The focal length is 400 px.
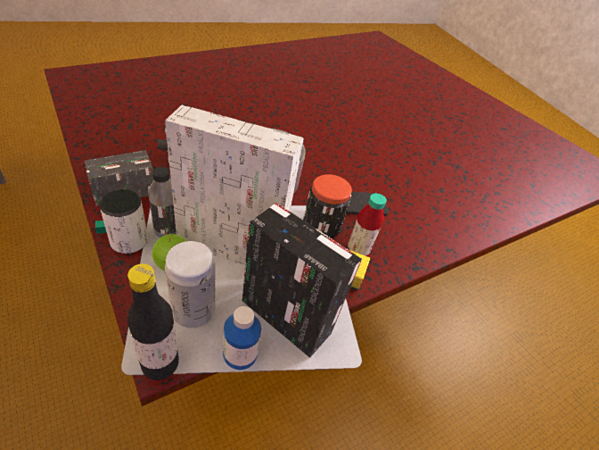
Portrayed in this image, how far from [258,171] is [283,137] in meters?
0.065

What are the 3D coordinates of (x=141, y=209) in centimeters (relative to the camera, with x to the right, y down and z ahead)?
(-29.7, -2.9, 71.4)

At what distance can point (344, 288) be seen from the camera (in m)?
0.577

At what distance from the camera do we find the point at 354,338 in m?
0.706

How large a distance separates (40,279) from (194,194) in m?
1.093

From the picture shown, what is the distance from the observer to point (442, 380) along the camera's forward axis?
139.3cm

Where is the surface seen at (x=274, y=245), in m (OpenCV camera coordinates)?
(-0.038, 0.030, 0.568)

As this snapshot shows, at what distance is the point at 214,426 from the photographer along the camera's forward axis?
1.158 meters

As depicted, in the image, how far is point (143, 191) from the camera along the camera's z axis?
2.829ft

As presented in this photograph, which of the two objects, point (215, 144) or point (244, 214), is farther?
point (244, 214)

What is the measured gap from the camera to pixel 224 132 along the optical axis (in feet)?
1.947

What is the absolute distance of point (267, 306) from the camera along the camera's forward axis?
66.9 cm

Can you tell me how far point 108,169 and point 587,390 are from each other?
5.521ft

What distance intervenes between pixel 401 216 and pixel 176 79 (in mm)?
859

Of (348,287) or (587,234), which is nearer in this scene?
(348,287)

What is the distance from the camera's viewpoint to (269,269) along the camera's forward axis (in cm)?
60.6

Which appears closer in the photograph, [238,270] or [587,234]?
[238,270]
